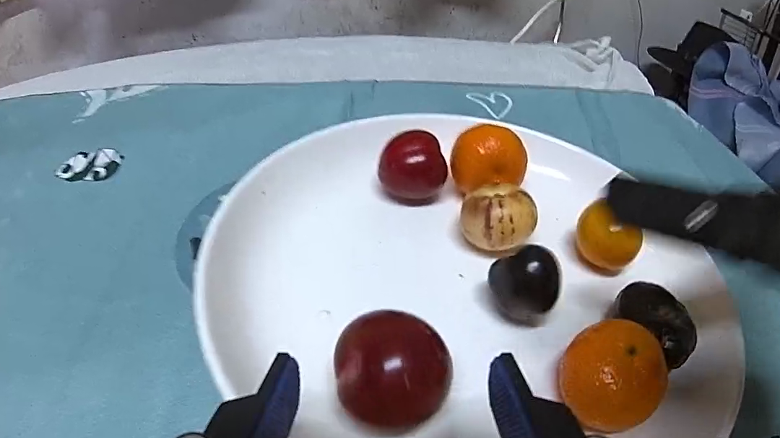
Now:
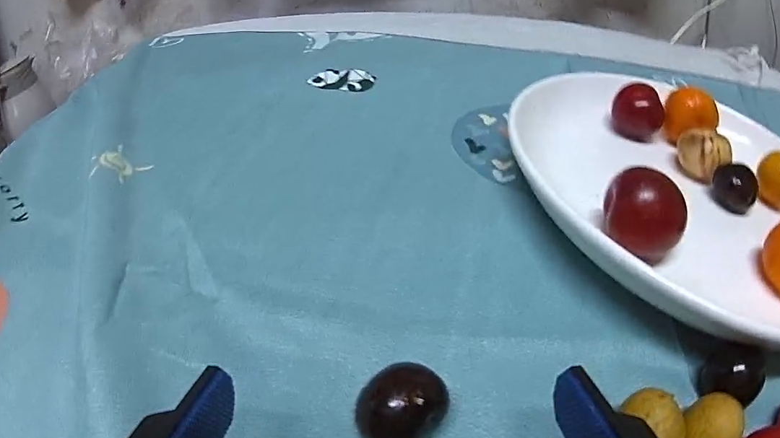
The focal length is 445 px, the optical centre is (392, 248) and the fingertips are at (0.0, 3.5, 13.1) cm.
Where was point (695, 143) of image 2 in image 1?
[479, 212]
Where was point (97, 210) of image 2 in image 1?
out of view
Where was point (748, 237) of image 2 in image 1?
[543, 349]
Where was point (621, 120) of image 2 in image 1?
[389, 182]
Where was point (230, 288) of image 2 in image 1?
out of view
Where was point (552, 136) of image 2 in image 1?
[288, 221]
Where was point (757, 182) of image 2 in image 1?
[574, 249]
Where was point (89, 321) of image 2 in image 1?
out of view
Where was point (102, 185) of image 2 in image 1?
out of view
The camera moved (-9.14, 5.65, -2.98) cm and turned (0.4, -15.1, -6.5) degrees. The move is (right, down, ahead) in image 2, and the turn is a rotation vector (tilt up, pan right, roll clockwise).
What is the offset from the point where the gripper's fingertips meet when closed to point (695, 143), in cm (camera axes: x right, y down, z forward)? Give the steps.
In image 1: (479, 212)
Lens distortion: too large to triangulate
Depth ≈ 22.5 cm
Right of the camera ≈ 19.0 cm
Down from the camera ≈ -6.5 cm
Offset = (right, down, depth) − fingertips = (19.0, -6.5, 22.5) − (0.0, 3.5, 13.1) = (19.0, -10.0, 9.4) cm
Would the fingertips close on that exact spot? no
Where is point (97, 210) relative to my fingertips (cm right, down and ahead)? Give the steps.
In image 1: out of view, so can't triangulate
Depth ≈ 20.3 cm
Right of the camera ≈ -16.0 cm
Down from the camera ≈ -2.1 cm
Offset = (right, down, depth) − fingertips = (-16.0, -2.1, 20.3) − (0.0, 3.5, 13.1) = (-16.0, -5.6, 7.2) cm
Would the fingertips close on that exact spot? no
